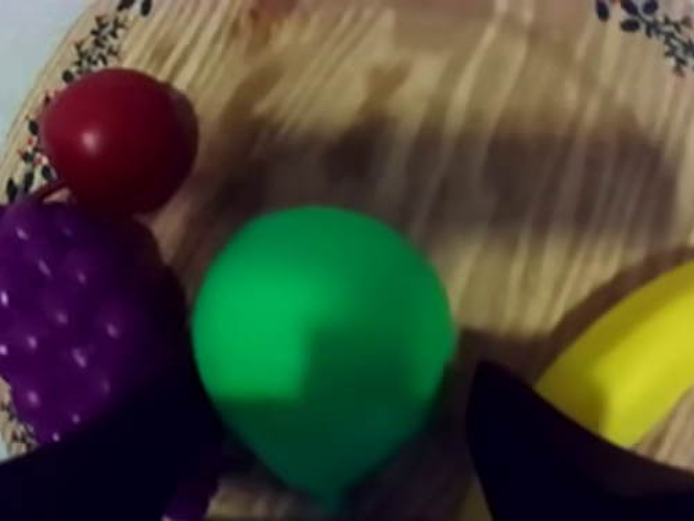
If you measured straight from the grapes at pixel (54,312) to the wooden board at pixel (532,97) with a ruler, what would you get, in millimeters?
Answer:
I'd say 164 millimeters.
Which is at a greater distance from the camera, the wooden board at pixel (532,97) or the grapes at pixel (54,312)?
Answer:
That's the wooden board.
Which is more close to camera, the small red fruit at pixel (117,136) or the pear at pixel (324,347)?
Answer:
That would be the pear.
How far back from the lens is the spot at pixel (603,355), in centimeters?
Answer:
The camera is 13.5 centimeters from the spot at pixel (603,355).
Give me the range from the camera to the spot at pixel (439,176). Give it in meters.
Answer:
0.169 meters, roughly.
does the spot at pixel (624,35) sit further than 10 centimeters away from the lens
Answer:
yes
